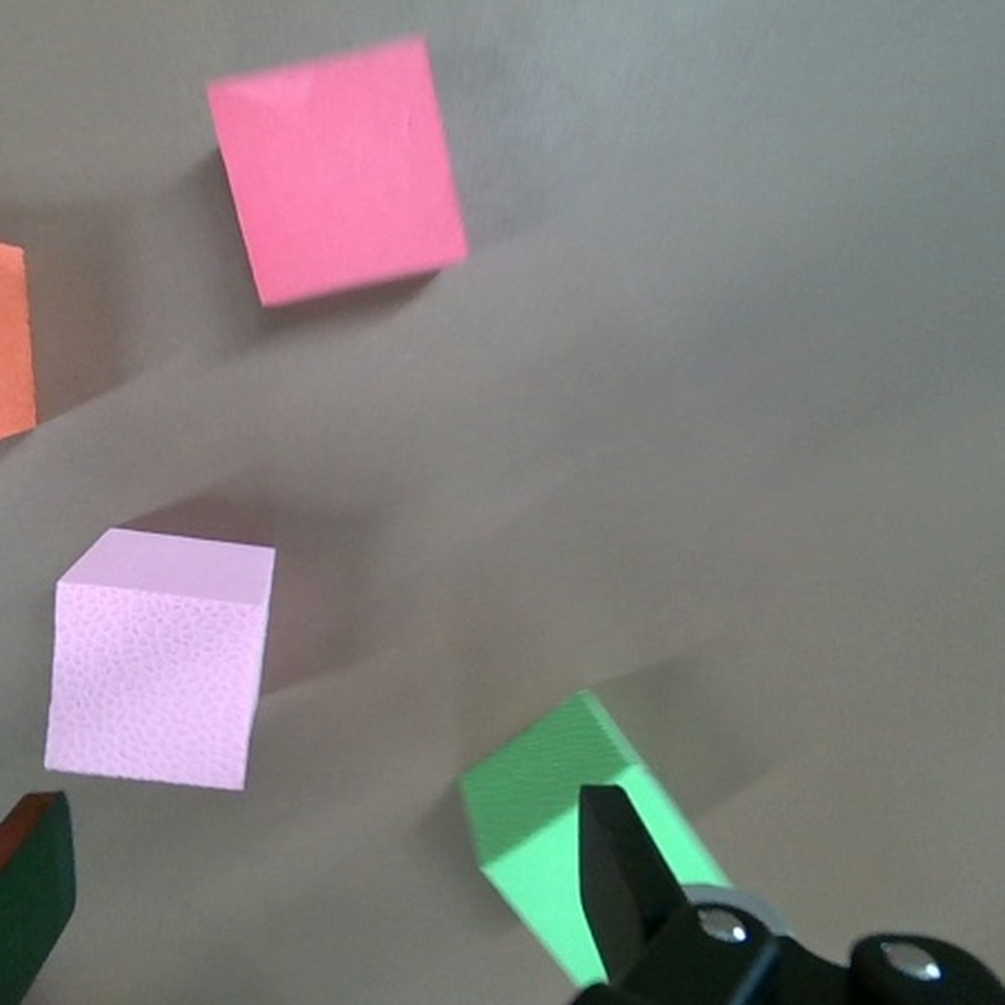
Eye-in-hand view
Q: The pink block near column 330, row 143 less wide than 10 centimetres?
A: yes
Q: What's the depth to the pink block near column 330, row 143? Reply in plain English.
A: 23.2 centimetres, roughly.
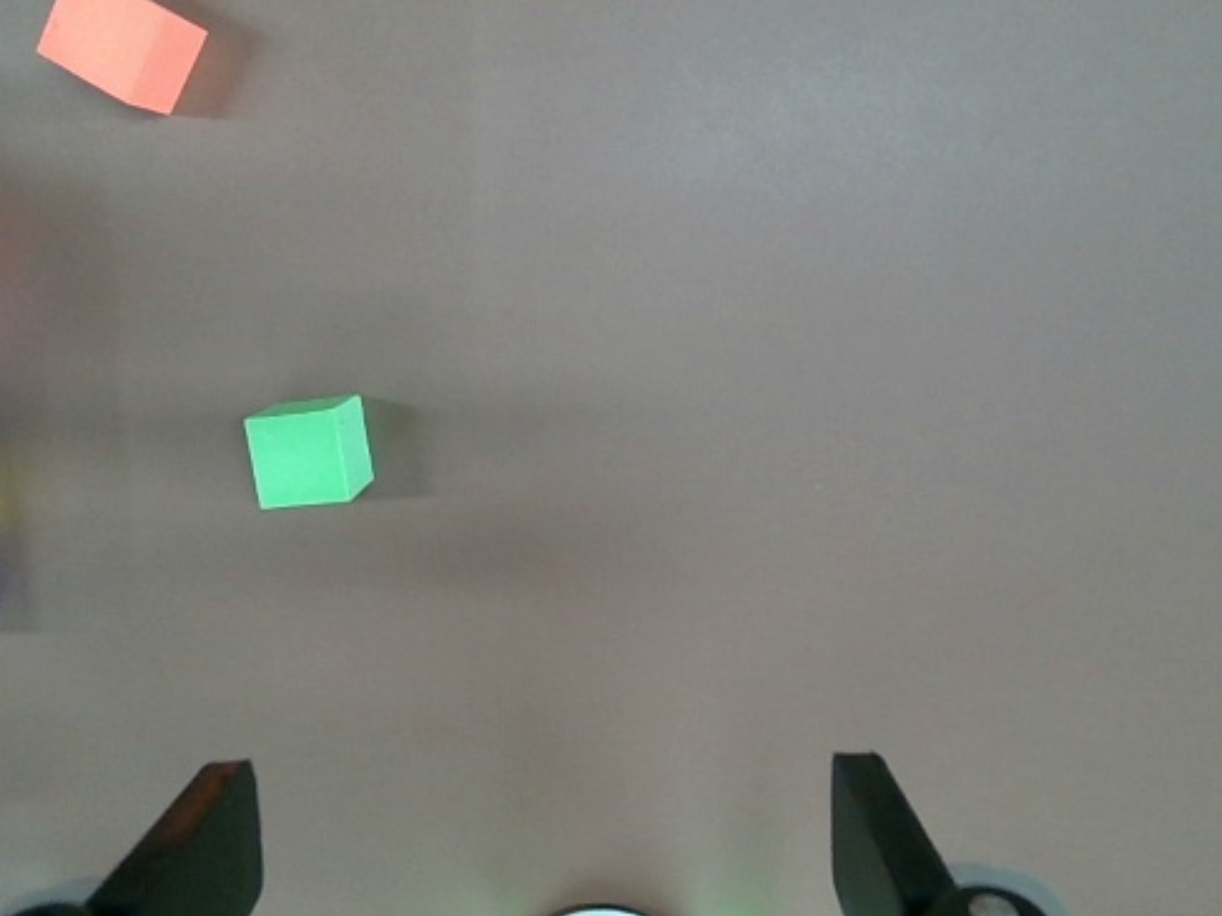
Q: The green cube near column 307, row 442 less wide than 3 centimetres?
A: no
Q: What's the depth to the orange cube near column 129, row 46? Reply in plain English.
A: 57.6 centimetres, roughly.
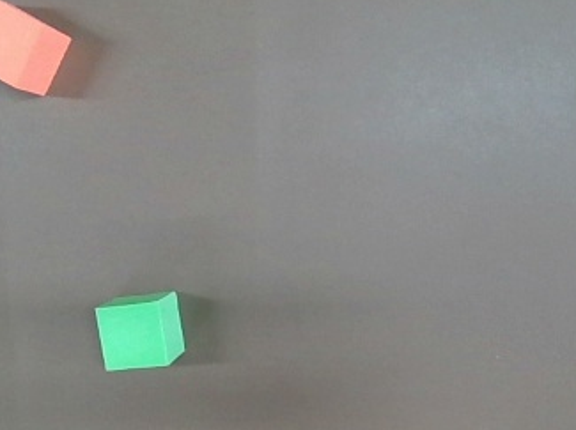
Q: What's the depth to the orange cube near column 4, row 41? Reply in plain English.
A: 58.3 centimetres, roughly.
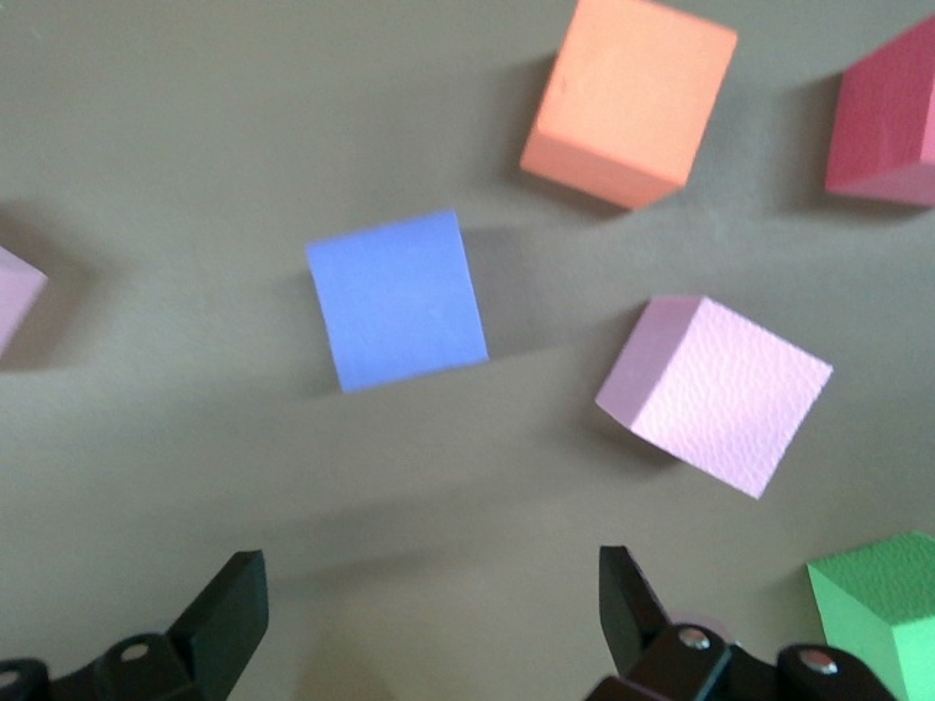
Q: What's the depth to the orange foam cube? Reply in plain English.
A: 21.4 centimetres, roughly.
